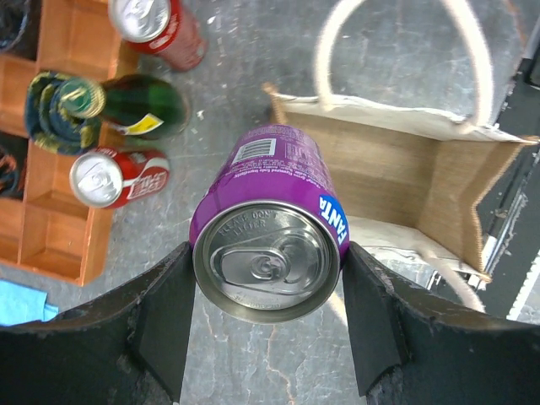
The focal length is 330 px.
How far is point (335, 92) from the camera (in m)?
0.399
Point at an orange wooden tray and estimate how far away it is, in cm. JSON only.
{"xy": [53, 236], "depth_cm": 45.7}
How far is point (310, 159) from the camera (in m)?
0.155
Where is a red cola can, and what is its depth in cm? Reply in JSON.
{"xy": [110, 177], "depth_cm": 32.1}
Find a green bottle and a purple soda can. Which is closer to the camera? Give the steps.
Green bottle: at (141, 105), depth ≈ 29.8 cm
Purple soda can: at (268, 229), depth ≈ 12.2 cm
Compare the depths: 12.2 < 29.8
Answer: purple soda can
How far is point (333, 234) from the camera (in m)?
0.123
